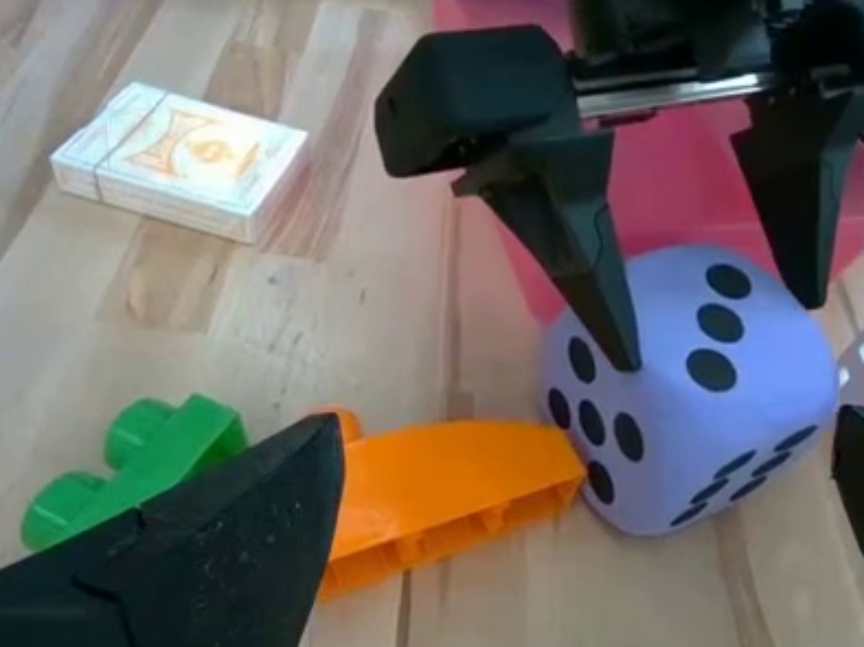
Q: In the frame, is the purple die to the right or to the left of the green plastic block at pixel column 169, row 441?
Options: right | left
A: right
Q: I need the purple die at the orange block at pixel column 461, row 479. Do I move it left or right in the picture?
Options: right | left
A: left
